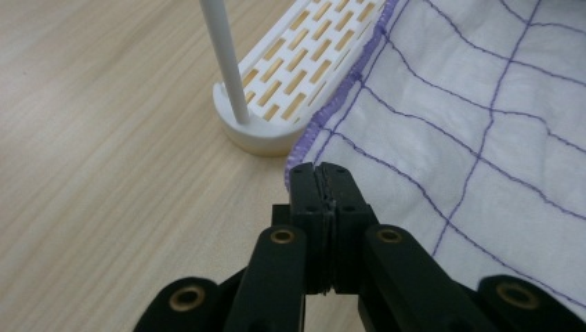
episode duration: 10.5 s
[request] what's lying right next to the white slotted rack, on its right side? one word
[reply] cloth
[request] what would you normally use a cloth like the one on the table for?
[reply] wiping or drying things
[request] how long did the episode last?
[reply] 10.5 s
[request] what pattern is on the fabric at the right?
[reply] purple grid lines
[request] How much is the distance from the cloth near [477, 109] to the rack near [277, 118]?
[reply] The cloth near [477, 109] and the rack near [277, 118] sit about 0.129m from each other.
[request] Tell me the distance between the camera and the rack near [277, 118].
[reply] Along the camera's viewing axis, the rack near [277, 118] is 0.178m out.
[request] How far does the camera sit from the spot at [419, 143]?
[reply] The spot at [419, 143] sits 0.183m from the camera.
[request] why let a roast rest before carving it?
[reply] Resting lets the juices settle back into the meat so less runs out when you cut it.
